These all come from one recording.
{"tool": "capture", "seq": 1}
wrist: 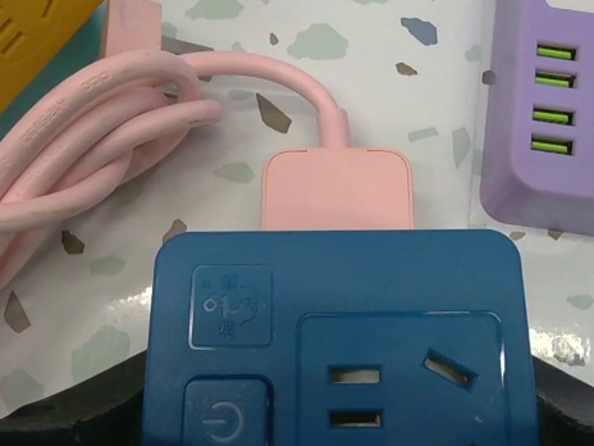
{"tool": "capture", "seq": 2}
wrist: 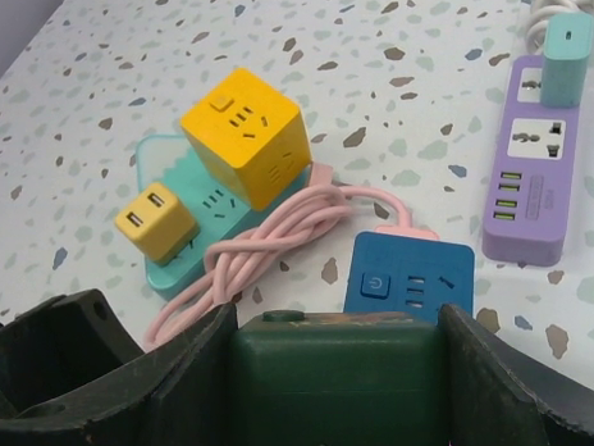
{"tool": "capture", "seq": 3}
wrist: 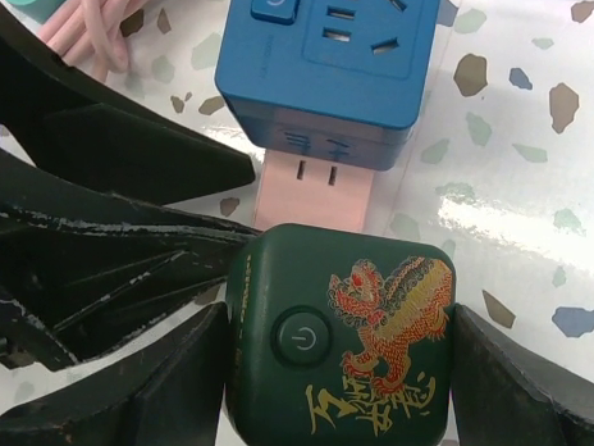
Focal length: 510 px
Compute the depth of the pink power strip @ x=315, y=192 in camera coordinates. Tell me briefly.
Estimated at 20.0 cm.
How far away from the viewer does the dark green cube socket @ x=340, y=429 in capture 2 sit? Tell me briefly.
Looks like 11.7 cm.
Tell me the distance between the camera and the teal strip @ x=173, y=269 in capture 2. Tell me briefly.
Estimated at 35.7 cm.
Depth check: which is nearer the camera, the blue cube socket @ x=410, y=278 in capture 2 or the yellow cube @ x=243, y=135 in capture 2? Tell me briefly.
The blue cube socket is closer to the camera.
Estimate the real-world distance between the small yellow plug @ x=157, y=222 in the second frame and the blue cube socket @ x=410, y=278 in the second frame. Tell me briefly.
My estimate is 16.9 cm.
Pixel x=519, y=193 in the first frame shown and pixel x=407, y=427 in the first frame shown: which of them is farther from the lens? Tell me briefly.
My answer is pixel x=519, y=193 in the first frame shown.
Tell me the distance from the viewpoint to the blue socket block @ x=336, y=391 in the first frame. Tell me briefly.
Depth: 7.9 cm.
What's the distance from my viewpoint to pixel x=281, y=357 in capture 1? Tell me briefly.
8.3 cm or so.
